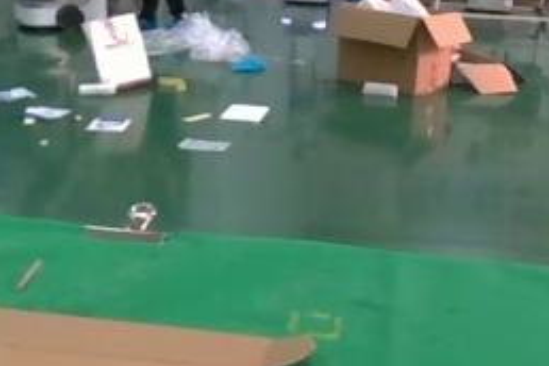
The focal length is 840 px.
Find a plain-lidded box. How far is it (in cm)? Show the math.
Pixel: (405, 52)
Opposite edges: (338, 46), (451, 55)
Size in pixels = √((451 - 338)² + (55 - 46)²) = 113 px
Physical size ≈ 55.5 cm
Distance from the camera = focal length · physical size / size in pixels = 840 · 55.5 / 113 = 412.6 cm
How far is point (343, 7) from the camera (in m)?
4.144
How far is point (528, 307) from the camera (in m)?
0.667
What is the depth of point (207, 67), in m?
4.238
